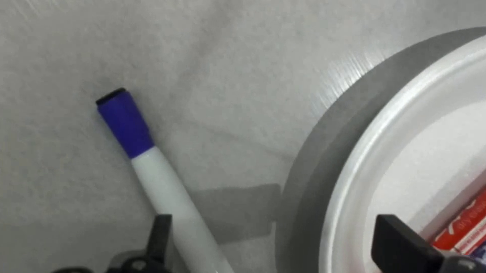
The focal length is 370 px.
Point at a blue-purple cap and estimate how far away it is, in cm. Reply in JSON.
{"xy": [126, 125], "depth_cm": 17.7}
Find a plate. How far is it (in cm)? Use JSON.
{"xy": [347, 208], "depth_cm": 18.9}
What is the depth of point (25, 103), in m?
0.189
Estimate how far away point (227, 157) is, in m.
0.203
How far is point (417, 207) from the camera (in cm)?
21.5
